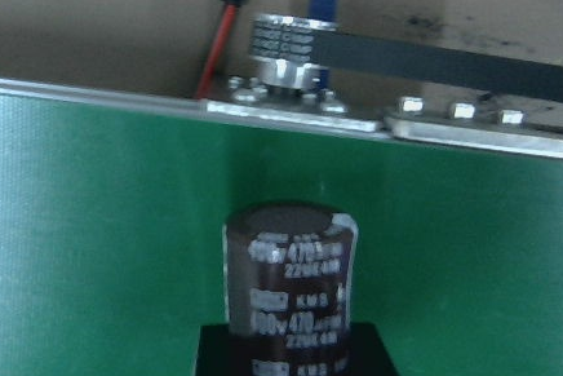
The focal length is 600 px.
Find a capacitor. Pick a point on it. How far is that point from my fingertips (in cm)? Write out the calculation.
Where the fingertips would meet: at (287, 360), depth ~ 16.0 cm
Capacitor: at (288, 250), depth ~ 13.3 cm
Ahead = object depth - fingertip depth = 13.3 - 16.0 = -2.7 cm
Right of the fingertips ~ -0.1 cm
Down from the fingertips ~ -3.5 cm
Straight-line distance = sqrt(ahead**2 + right**2 + down**2) = sqrt((-2.7)**2 + (-0.1)**2 + (-3.5)**2) = 4.4 cm
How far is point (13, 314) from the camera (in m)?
0.167
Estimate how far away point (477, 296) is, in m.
0.170
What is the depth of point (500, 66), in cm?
16.4
